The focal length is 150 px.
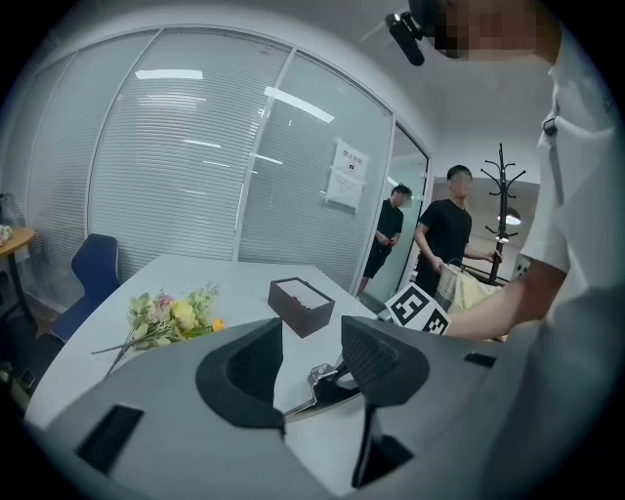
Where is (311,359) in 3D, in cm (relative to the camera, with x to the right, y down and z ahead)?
(-0.3, 28.7, 32.6)

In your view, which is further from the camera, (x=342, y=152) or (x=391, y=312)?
(x=342, y=152)

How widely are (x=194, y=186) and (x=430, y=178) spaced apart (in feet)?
8.294

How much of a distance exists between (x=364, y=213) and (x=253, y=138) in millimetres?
1004

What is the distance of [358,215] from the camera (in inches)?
46.98

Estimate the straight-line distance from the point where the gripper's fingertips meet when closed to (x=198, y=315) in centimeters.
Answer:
33.7

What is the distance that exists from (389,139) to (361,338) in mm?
1697

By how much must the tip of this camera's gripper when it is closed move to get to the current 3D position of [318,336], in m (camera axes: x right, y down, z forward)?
(0.013, 0.221, 0.308)

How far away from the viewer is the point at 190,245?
71.7 cm

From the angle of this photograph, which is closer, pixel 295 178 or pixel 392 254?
pixel 295 178

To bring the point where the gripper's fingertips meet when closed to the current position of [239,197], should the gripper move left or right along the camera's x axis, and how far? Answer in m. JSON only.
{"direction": "left", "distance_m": 0.427}

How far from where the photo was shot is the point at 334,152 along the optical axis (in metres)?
0.955

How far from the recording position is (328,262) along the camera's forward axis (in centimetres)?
117.8

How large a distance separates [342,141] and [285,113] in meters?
0.450

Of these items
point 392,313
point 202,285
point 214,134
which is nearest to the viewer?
point 392,313

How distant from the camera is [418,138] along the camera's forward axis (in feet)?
4.323

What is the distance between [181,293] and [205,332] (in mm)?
273

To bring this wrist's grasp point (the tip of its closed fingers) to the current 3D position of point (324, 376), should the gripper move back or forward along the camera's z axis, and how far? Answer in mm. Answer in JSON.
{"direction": "forward", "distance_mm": 86}

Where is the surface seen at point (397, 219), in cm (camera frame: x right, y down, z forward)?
(87.8, -29.9, 137.4)

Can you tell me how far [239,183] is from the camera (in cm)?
75.8

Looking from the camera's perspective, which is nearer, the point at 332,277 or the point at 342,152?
the point at 342,152

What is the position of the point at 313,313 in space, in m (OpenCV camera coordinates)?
(0.005, 0.187, 0.399)

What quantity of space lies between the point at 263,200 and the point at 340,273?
0.858 meters

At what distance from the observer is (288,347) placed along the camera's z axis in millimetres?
354

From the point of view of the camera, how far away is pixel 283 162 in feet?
2.743

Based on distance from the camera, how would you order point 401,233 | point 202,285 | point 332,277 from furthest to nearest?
point 401,233
point 332,277
point 202,285

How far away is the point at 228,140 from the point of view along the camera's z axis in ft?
2.161
